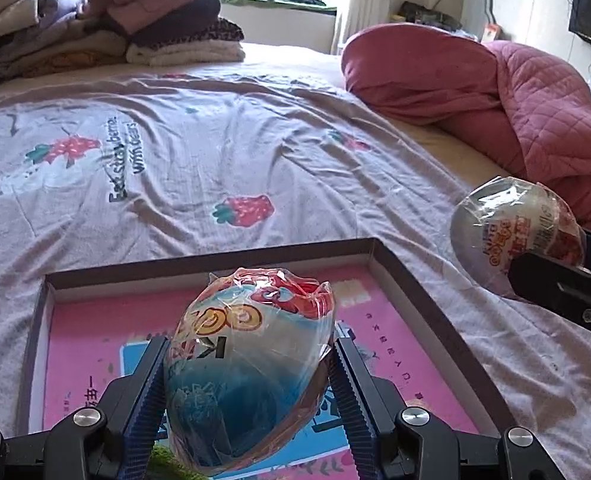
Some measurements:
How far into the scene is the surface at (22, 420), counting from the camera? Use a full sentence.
Looking through the camera, the surface at (22, 420) is about 149 mm away.
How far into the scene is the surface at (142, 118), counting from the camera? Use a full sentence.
Looking through the camera, the surface at (142, 118) is about 546 mm away.
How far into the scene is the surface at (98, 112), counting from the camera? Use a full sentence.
Looking through the camera, the surface at (98, 112) is about 561 mm away.
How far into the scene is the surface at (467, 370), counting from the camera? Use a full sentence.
Looking through the camera, the surface at (467, 370) is about 244 mm away.
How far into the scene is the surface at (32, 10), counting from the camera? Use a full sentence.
Looking through the camera, the surface at (32, 10) is about 706 mm away.
